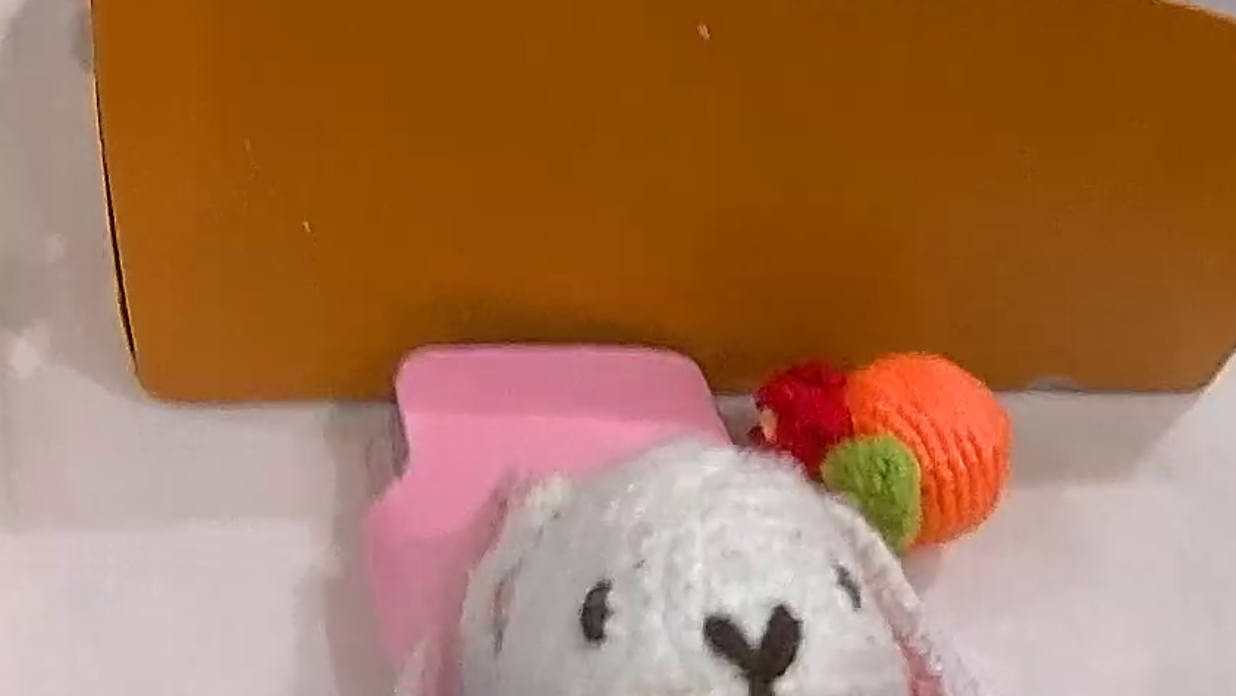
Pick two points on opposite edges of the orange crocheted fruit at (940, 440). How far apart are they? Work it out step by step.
Physical span: about 3.8 cm
Opposite edges: (896, 355), (982, 519)
Span in the image = sqrt((982 - 896)^2 + (519 - 355)^2) = 185 px
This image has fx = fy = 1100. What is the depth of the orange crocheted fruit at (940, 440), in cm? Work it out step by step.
Depth = focal length * physical span / span in the image = 1100 * 3.8 / 185 = 22.6 cm
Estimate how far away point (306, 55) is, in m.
0.161
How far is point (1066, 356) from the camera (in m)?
0.276
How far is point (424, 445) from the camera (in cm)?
19.7
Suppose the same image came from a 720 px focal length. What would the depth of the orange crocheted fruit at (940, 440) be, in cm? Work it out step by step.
Depth = focal length * physical span / span in the image = 720 * 3.8 / 185 = 14.8 cm
